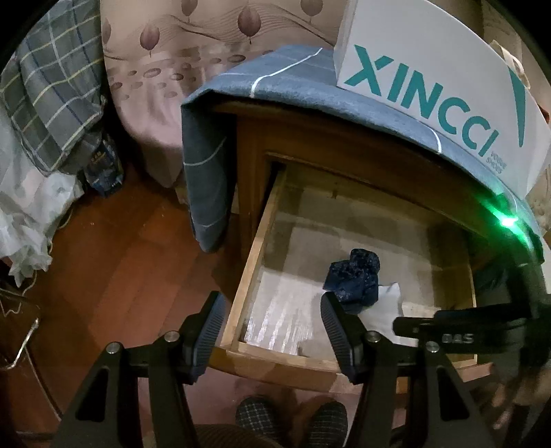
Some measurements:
### How far does the camera sit from the spot at pixel (165, 111) in cm?
44.4 cm

### For this image, determine the depth of the spot at pixel (400, 88). Use cm.
11.5 cm

### In this image, is the spot at pixel (377, 267) over 58 cm away from the camera?
no

### What is the direct line distance between the spot at pixel (344, 405) and the spot at pixel (400, 88) in cm?
60.6 cm

### Quick one: depth of the spot at pixel (170, 69) in cm?
36.4 cm

### Is the spot at pixel (375, 85) or the spot at pixel (344, 405) the nearer one?
the spot at pixel (375, 85)

